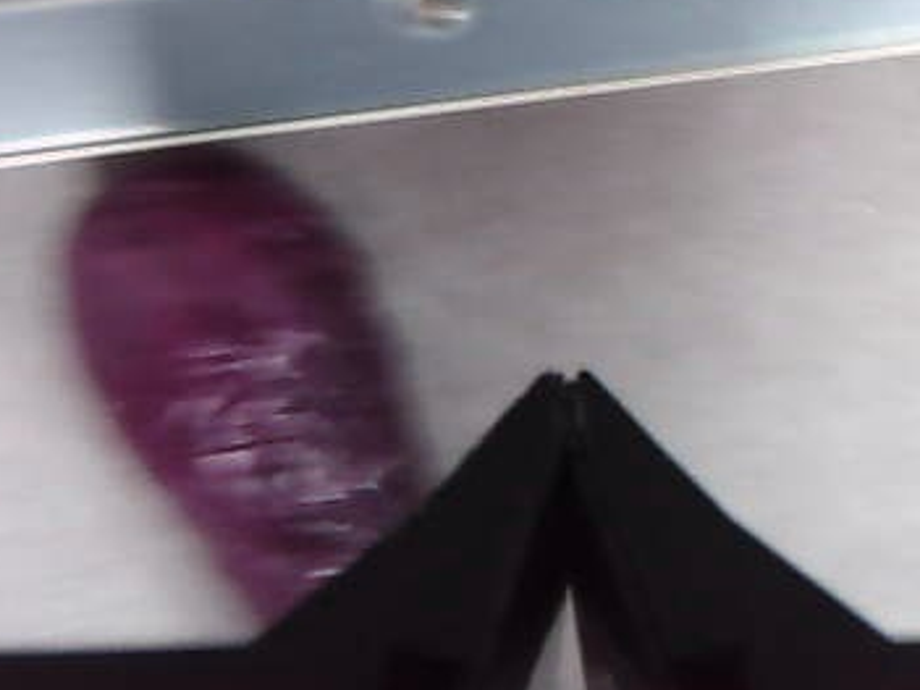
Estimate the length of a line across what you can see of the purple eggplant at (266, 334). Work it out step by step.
Real span ≈ 4.4 cm
Opposite edges: (125, 438), (360, 266)
Span in pixels = √((360 - 125)² + (438 - 266)²) = 291 px
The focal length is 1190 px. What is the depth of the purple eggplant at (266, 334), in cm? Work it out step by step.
Distance from the camera = focal length · real span / span in pixels = 1190 · 4.4 / 291 = 18.0 cm
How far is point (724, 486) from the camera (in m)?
0.240
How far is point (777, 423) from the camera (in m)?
0.237
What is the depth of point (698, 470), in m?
0.238
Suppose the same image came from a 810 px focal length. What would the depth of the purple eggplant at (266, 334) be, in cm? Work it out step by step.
Distance from the camera = focal length · real span / span in pixels = 810 · 4.4 / 291 = 12.2 cm
